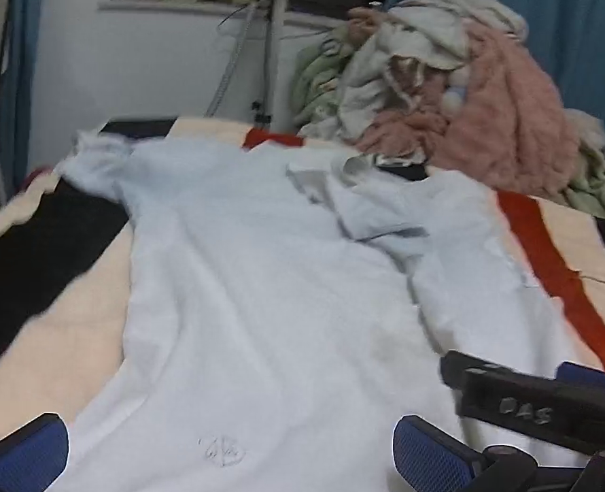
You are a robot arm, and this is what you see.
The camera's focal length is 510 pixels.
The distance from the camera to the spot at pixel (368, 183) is 0.64 meters.
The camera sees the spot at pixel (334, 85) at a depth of 1.51 meters.
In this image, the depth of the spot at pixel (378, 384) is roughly 0.33 meters.
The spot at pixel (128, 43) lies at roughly 1.71 meters from the camera.
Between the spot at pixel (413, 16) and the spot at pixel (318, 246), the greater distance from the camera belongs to the spot at pixel (413, 16).
